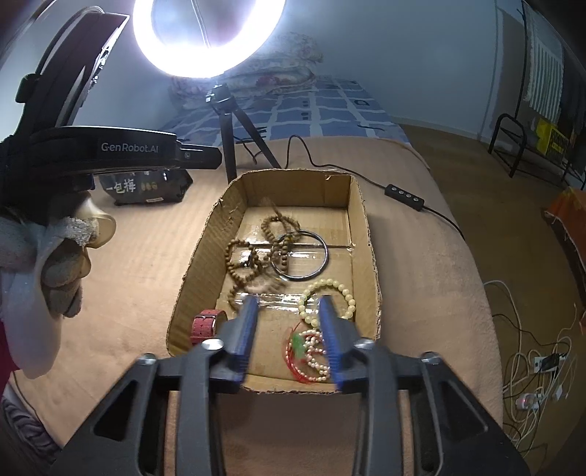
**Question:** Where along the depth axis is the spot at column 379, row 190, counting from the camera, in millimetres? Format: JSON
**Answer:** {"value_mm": 355}

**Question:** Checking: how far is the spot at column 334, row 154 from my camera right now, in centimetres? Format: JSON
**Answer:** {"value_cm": 44.4}

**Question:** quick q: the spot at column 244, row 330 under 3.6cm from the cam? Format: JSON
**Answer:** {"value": false}

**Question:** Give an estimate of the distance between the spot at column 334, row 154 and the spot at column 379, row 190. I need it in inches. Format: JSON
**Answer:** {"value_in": 5.7}

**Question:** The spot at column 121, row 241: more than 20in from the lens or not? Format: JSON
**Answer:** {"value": false}

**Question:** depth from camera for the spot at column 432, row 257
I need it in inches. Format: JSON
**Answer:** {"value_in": 10.3}

